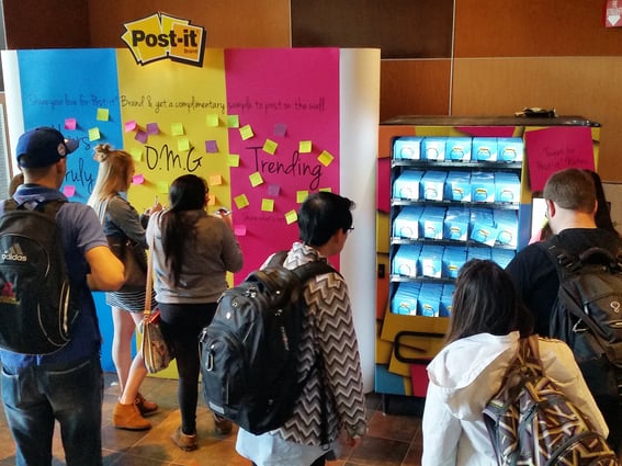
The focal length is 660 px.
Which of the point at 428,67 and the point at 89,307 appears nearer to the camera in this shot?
the point at 89,307

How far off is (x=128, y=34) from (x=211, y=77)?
50 cm

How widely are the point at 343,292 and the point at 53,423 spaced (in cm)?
119

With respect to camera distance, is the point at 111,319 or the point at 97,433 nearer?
the point at 97,433

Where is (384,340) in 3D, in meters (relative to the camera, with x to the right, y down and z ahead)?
(0.40, 0.59, 3.62)

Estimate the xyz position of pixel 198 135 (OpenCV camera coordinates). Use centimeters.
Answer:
(-65, -56, 377)

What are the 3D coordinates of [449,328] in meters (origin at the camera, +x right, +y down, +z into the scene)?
(0.37, 0.25, 1.74)

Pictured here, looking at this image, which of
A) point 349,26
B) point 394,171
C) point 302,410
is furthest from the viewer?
point 349,26

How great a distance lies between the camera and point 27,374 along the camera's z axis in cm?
219

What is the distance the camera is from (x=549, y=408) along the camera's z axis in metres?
1.48

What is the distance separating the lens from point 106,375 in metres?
4.22

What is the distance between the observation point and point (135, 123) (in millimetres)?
3843

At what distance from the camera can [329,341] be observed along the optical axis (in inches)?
78.8

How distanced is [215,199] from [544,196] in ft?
6.73

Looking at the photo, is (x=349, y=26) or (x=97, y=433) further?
(x=349, y=26)

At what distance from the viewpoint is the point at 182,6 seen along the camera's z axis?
4543 mm

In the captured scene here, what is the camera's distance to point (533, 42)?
12.9 ft

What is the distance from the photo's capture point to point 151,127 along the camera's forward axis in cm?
382

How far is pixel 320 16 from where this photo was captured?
4.25 meters

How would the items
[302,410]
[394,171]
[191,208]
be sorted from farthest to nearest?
1. [394,171]
2. [191,208]
3. [302,410]

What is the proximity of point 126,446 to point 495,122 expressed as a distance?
2541mm

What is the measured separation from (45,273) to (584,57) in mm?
3230

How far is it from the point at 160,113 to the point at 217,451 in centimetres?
190
